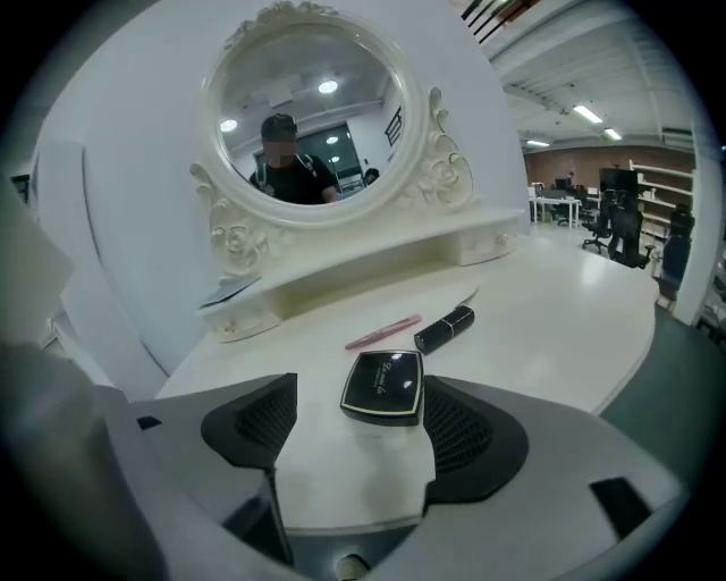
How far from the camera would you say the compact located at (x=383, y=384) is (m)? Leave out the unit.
0.132

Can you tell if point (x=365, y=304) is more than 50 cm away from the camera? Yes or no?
No

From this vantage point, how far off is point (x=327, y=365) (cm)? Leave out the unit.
19.3

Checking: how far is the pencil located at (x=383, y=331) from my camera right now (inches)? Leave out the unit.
8.3

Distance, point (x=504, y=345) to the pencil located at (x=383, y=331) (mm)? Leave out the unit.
136

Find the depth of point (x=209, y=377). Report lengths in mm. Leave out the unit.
221

